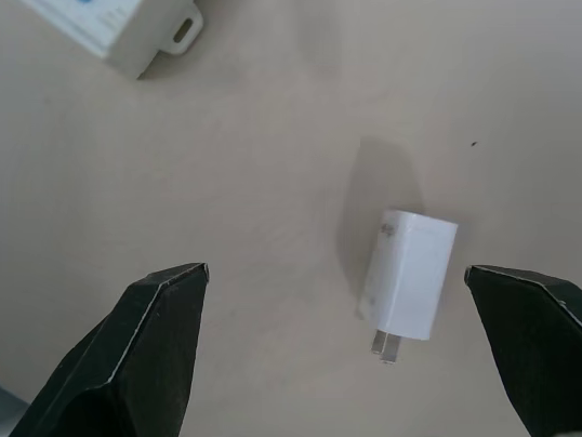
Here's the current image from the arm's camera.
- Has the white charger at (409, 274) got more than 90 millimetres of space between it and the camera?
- yes
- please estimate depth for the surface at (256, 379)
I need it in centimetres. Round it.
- 20 centimetres
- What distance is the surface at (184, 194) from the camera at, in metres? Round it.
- 0.19 metres
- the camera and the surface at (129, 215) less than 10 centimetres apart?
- no
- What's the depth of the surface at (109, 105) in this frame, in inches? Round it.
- 7 inches
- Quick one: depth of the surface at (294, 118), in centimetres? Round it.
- 19 centimetres
